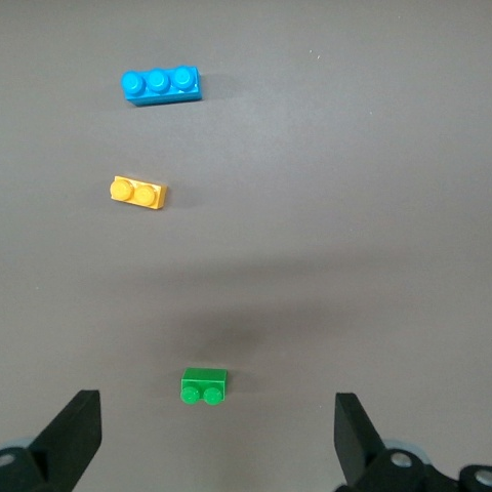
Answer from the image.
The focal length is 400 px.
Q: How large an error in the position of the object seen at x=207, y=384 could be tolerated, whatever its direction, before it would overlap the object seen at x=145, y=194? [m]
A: roughly 0.242 meters
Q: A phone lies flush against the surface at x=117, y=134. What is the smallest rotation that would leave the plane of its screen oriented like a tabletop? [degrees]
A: roughly 0°
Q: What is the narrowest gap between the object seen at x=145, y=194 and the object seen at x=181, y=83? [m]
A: roughly 0.094 meters
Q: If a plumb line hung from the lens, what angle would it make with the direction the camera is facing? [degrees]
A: roughly 9°
